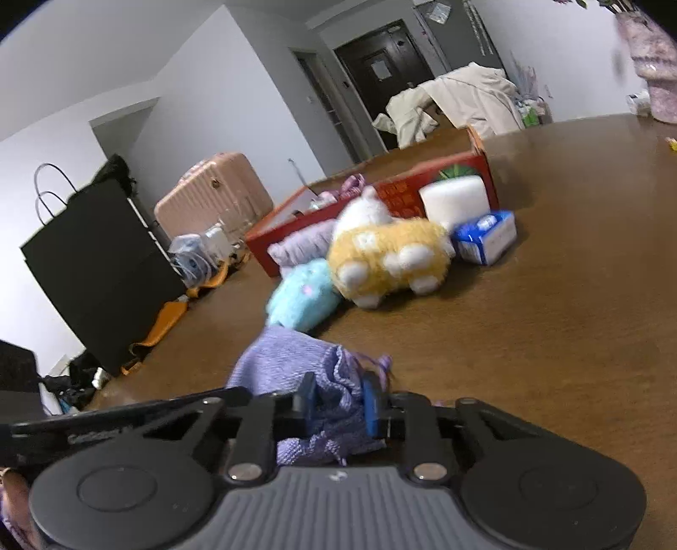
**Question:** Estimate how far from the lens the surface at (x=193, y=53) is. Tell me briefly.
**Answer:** The surface at (x=193, y=53) sits about 2198 millimetres away.

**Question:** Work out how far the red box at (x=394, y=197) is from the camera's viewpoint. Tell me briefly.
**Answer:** Maybe 312 millimetres.

